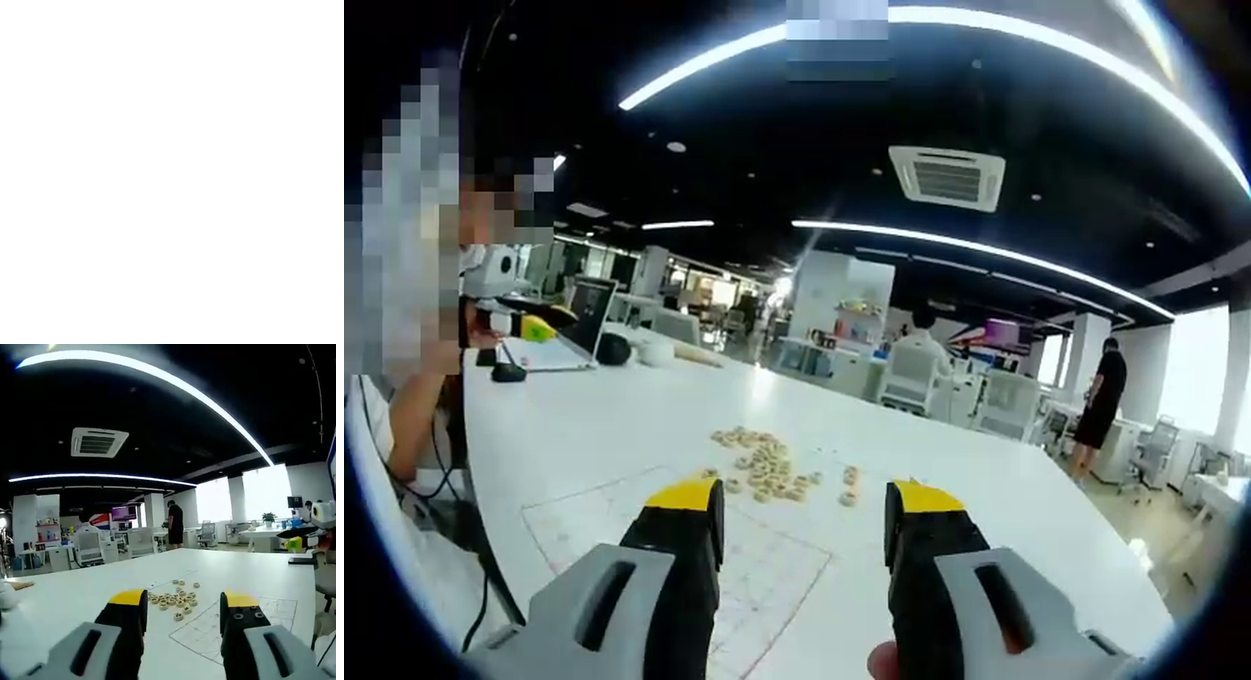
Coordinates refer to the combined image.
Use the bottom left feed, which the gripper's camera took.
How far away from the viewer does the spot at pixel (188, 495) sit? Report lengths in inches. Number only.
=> 266.3
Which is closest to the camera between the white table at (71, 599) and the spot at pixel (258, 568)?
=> white table at (71, 599)
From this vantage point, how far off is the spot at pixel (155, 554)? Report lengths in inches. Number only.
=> 48.9
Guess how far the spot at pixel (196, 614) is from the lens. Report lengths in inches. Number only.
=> 13.1
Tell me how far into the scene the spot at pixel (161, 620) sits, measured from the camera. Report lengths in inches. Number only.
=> 12.8
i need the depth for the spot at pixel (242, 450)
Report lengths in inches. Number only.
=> 143.9
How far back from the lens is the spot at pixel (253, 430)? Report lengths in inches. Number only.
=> 99.1
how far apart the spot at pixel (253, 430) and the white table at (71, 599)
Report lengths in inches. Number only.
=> 148.5
